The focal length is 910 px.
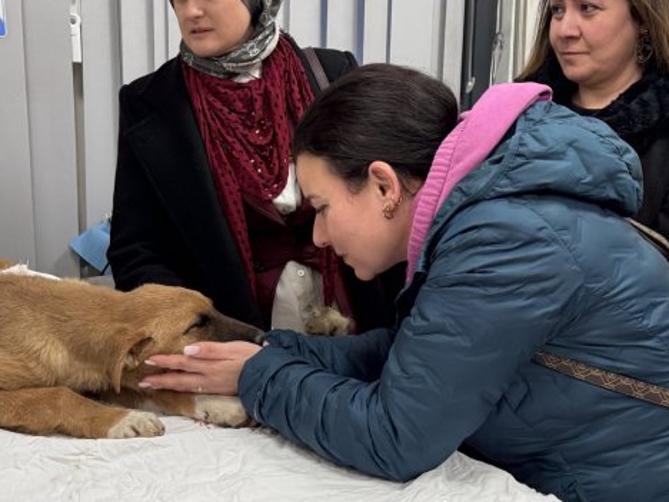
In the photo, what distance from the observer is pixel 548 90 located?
1209mm

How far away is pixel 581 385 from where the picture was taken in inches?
45.0

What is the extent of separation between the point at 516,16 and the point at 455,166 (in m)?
2.54

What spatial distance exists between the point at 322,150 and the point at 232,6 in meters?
0.60

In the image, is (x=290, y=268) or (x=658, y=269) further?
(x=290, y=268)

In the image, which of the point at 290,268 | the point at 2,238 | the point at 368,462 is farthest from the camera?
the point at 2,238

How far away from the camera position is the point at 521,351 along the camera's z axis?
1080 millimetres

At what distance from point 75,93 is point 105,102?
0.32 feet

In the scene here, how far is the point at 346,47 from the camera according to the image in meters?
3.31

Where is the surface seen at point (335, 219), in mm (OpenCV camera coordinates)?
(1, -44, 1260)

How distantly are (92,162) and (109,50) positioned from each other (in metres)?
0.36

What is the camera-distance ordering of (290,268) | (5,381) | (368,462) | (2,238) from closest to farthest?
(368,462)
(5,381)
(290,268)
(2,238)

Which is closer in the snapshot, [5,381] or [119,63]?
[5,381]

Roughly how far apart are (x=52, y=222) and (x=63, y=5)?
2.20ft

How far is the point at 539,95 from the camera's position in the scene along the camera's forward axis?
3.92 feet

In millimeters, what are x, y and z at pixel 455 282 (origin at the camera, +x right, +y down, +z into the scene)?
(141, 37, 1071)

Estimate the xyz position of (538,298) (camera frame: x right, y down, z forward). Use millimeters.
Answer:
(236, 55, 1059)

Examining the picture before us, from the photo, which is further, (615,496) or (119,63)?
(119,63)

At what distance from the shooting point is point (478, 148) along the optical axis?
3.71 ft

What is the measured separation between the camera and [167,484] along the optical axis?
3.72 feet

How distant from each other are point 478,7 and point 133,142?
2095 millimetres

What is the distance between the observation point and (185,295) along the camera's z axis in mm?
1456

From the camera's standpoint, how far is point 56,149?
2.82 metres
